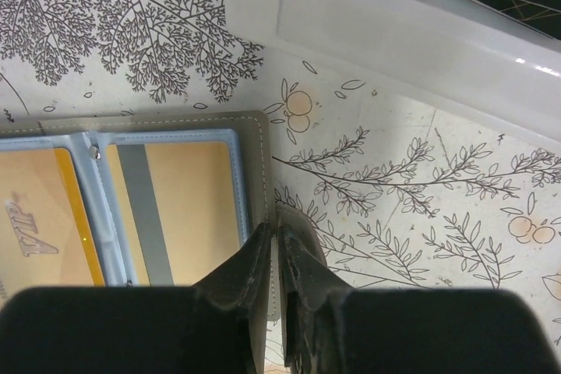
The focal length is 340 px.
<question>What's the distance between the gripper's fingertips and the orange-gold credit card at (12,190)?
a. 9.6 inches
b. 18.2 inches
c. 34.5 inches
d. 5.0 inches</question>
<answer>d. 5.0 inches</answer>
